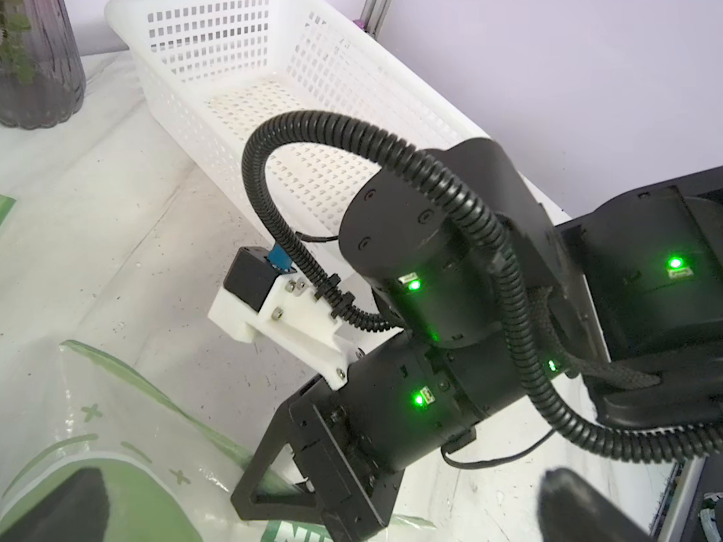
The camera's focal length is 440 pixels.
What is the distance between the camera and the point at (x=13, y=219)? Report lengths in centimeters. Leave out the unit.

34.5

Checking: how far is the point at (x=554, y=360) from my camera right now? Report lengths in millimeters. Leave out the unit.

173

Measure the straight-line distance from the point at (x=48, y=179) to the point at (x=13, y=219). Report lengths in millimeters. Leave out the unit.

50

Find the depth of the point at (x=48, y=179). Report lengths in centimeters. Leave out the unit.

37.6

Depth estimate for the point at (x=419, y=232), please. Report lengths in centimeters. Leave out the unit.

15.9

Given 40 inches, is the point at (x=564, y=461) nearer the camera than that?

Yes.

